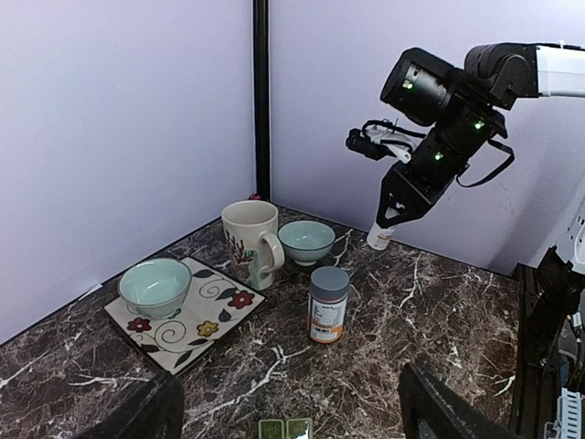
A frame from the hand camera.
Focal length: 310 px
Suppose a tracker confused the two and placed the mug at the white bottle at pixel (378, 238)'s location. In the image, is its error toward the right or left?
right
If the white bottle at pixel (378, 238) drifted to the right in the image, would it gain clearance from the mug?
yes
